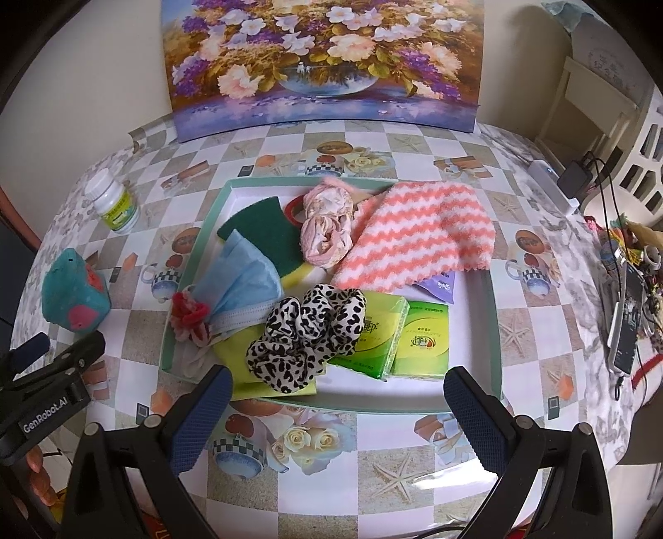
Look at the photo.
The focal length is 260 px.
### How far is point column 139, row 391 located from the tray near column 492, row 331?
1: 87 centimetres 2: 36 centimetres 3: 23 centimetres 4: 56 centimetres
2

### Need to know the nearer one: the tray near column 492, row 331 or point column 298, row 142.
1: the tray near column 492, row 331 2: point column 298, row 142
1

### camera to point column 139, row 391 distance pls
1: 91 centimetres 2: 19 centimetres 3: 9 centimetres 4: 42 centimetres
2

### hey which is further back, point column 355, row 353 or point column 495, row 248
1: point column 355, row 353 2: point column 495, row 248
2

